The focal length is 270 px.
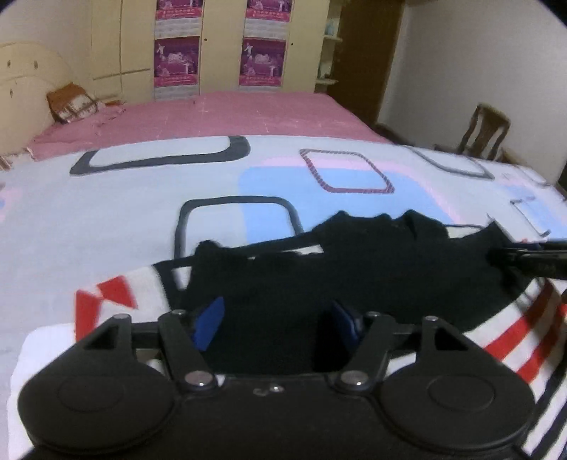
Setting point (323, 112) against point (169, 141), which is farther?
point (323, 112)

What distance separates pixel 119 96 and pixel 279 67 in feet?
4.907

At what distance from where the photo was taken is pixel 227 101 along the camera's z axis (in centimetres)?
144.8

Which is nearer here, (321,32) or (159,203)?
(159,203)

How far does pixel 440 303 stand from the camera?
0.172m

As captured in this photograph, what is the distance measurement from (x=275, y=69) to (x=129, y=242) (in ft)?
8.060

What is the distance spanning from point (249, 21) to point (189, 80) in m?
0.760

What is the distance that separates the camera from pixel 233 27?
1.692m

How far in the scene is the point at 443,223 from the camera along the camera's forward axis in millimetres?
280

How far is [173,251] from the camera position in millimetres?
194

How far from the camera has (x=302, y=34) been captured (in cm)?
187.5

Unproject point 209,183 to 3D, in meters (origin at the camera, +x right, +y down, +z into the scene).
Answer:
(-0.074, -0.061, 0.274)

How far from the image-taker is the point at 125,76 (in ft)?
5.554

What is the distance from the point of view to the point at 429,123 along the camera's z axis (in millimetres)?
2478

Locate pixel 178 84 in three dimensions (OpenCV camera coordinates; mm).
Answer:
(-881, -1376, 1919)

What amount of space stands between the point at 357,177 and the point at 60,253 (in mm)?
346

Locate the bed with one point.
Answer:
(106, 230)

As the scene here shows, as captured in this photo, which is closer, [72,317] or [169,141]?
[72,317]

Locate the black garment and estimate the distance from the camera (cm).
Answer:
[354, 276], 19.2 cm
